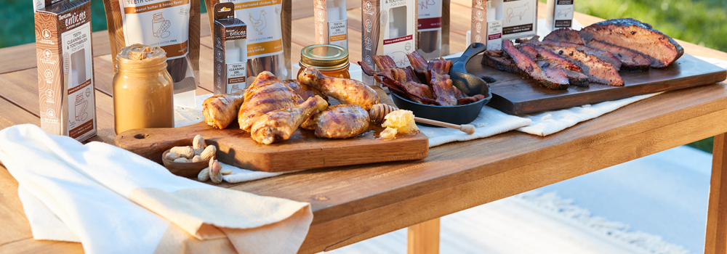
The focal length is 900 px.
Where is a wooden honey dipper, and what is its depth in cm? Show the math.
Position in the image: (387, 109)
Opposite edges: (368, 110), (474, 129)
Size in the image = sqrt((474 - 368)**2 + (129 - 110)**2) = 108 px
Real size ~ 14.0 cm
Distance from the camera = focal length * real size / size in the image = 900 * 14.0 / 108 = 116.7 cm
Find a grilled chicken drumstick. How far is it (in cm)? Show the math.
Position in the image: (340, 88)
Opposite edges: (298, 75), (378, 101)
Size in the image = sqrt((378 - 298)**2 + (101 - 75)**2) = 84 px
Real size ~ 11.4 cm
Distance from the camera = focal length * real size / size in the image = 900 * 11.4 / 84 = 122.1 cm
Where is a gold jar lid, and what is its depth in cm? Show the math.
Position in the image: (324, 56)
Opposite edges: (300, 56), (347, 56)
Size in the image = 347 - 300 = 47 px
Real size ~ 6.7 cm
Distance from the camera = focal length * real size / size in the image = 900 * 6.7 / 47 = 128.3 cm
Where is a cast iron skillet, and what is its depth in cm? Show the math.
Position in the image: (461, 84)
Opposite edges: (419, 117), (485, 48)
Size in the image = sqrt((485 - 419)**2 + (117 - 48)**2) = 95 px
Real size ~ 13.2 cm
Distance from the camera = focal length * real size / size in the image = 900 * 13.2 / 95 = 125.1 cm
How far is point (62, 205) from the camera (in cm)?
97.9
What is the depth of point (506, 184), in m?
1.177
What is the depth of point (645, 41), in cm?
146.1
